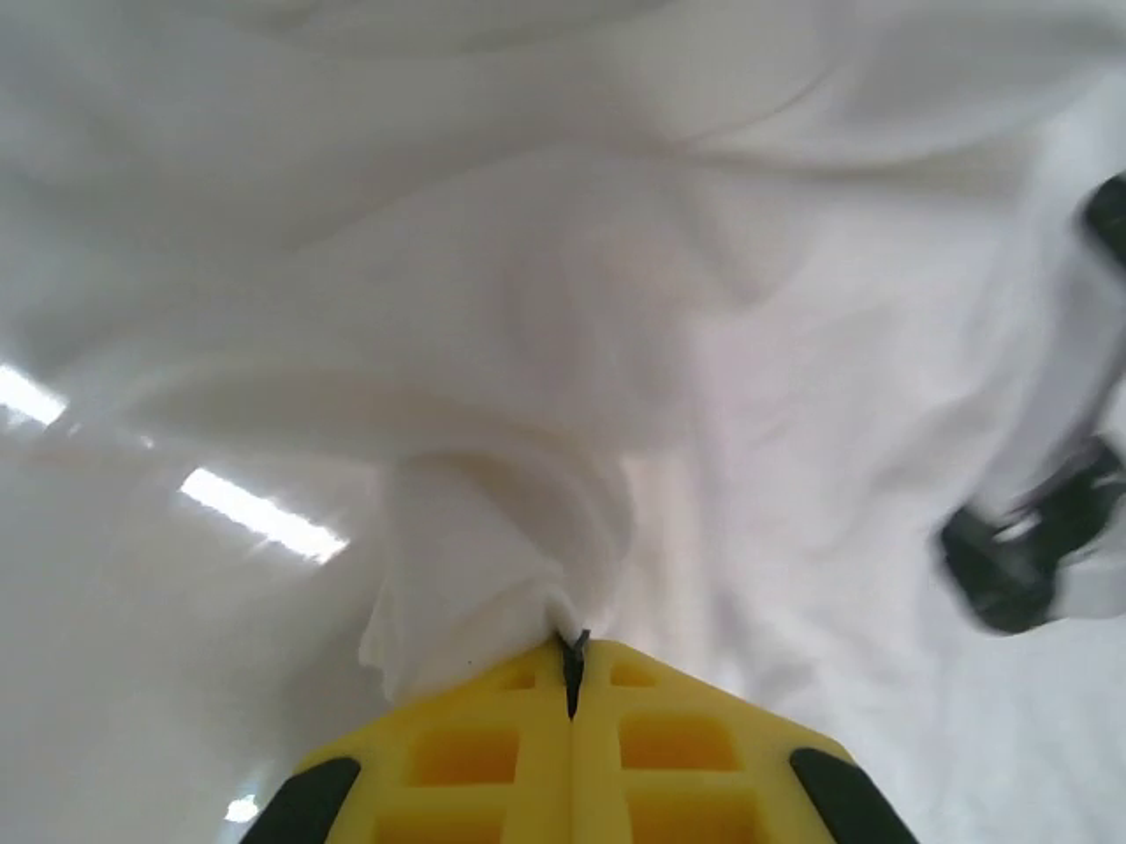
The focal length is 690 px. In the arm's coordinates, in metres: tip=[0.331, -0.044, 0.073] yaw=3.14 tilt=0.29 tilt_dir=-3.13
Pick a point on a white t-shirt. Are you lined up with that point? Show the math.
White t-shirt: at (669, 352)
Where the gripper would land: (494, 480)
Error right in the picture ≈ 0.038 m
Error up in the picture ≈ 0.023 m
Picture right, in the arm's axes = (cos(yaw), sin(yaw)) = (cos(3.14), sin(3.14)) = (-1.000, 0.002)
Picture up, in the arm's axes = (-sin(yaw), cos(yaw)) = (-0.002, -1.000)
Move = error right × picture right + error up × picture up = 0.038 × (-1.000, 0.002) + 0.023 × (-0.002, -1.000) = (-0.038, -0.023) m
Goal = tip + move = (0.331, -0.044) + (-0.038, -0.023) = (0.293, -0.067) m
Length of the move = √((-0.038)² + (-0.023)²) = 0.044 m
Lined up (within 0.02 m)? 0.044 ≥ 0.02, so no
